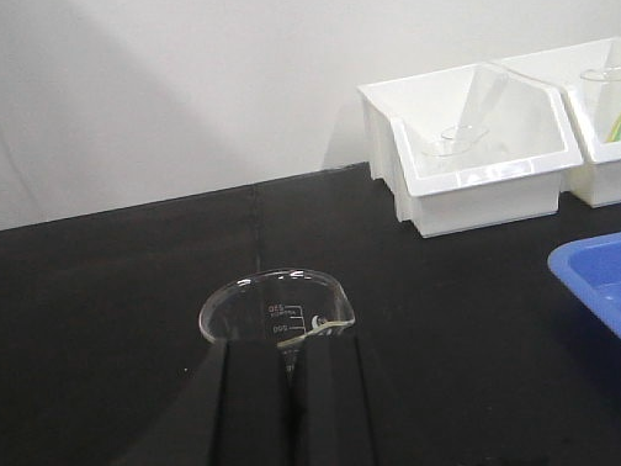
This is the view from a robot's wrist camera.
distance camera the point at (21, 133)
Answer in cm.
76.5
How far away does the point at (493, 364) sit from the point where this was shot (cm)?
40.1
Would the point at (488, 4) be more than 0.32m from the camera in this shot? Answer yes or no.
Yes.
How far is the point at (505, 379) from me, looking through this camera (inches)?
15.2
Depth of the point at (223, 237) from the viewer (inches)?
26.2
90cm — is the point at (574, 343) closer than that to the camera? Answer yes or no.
Yes.
